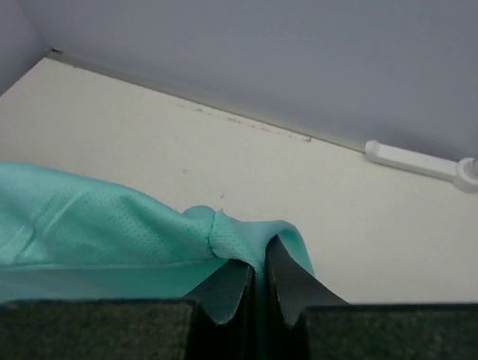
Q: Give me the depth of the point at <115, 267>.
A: The point at <115, 267> has a depth from the camera of 17.7cm.
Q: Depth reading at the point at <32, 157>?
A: The image puts the point at <32, 157> at a depth of 73.3cm.
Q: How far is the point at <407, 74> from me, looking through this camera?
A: As far as I can tell, the point at <407, 74> is 55.6cm from the camera.
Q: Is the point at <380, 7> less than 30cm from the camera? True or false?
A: false
